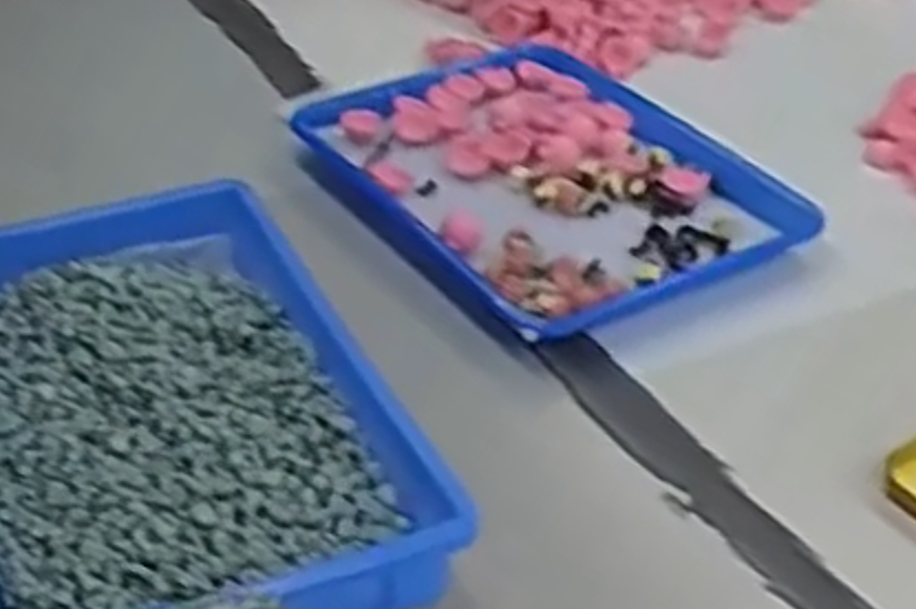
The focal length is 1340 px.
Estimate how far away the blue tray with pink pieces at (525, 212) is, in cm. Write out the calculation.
Endpoints: (290, 114), (823, 225)
Physical size ≈ 40.0 cm
Size in the image = √((823 − 290)² + (225 − 114)²) = 544 px
Distance = focal length × physical size ÷ size in the image = 1340 × 40.0 ÷ 544 = 98.5 cm
